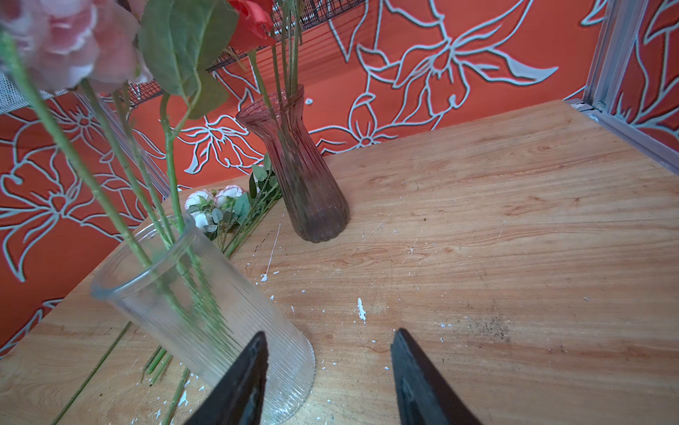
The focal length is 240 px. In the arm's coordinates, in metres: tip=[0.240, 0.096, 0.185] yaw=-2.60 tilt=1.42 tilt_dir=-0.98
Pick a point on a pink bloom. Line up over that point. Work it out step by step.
Pink bloom: at (74, 37)
Where the gripper would land: below the picture
Error right in the picture ≈ -0.079 m
Error up in the picture ≈ 0.088 m
Picture right, in the arm's axes = (cos(yaw), sin(yaw)) = (cos(-2.60), sin(-2.60)) = (-0.857, -0.516)
Picture up, in the arm's axes = (-sin(yaw), cos(yaw)) = (0.516, -0.857)
Move = error right × picture right + error up × picture up = -0.079 × (-0.857, -0.516) + 0.088 × (0.516, -0.857) = (0.113, -0.035) m
Target = tip + move = (0.240, 0.096) + (0.113, -0.035) = (0.353, 0.061) m
Length of the move = √(0.113² + (-0.035)²) = 0.118 m
Already lined up (within 0.02 m)? 0.118 ≥ 0.02, so no
